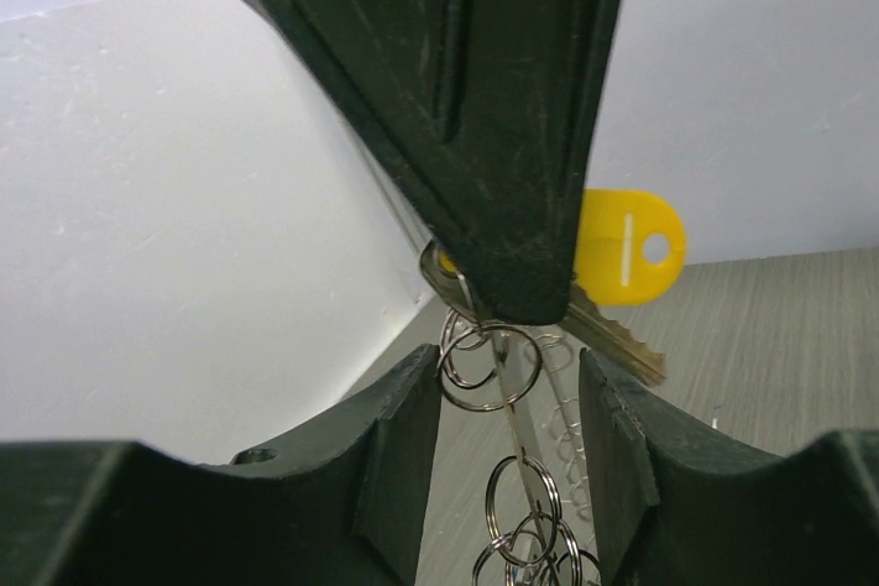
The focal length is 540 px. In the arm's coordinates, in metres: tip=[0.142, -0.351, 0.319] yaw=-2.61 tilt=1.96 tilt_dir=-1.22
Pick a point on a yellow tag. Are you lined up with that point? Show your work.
Yellow tag: at (624, 215)
Where the gripper would land, going straight down: below the picture
Error right in the picture ≈ 0.040 m
Error up in the picture ≈ -0.033 m (as if seen from straight overhead; perspective puts the point's pixel above the landing spot)
Picture right, in the arm's axes = (cos(yaw), sin(yaw)) = (cos(-2.61), sin(-2.61)) = (-0.862, -0.507)
Picture up, in the arm's axes = (-sin(yaw), cos(yaw)) = (0.507, -0.862)
Move = error right × picture right + error up × picture up = 0.040 × (-0.862, -0.507) + (-0.033) × (0.507, -0.862) = (-0.051, 0.008) m
Goal = tip + move = (0.142, -0.351) + (-0.051, 0.008) = (0.091, -0.343) m
Length of the move = √((-0.051)² + 0.008²) = 0.052 m
Lined up (within 0.02 m)? 0.052 ≥ 0.02, so no
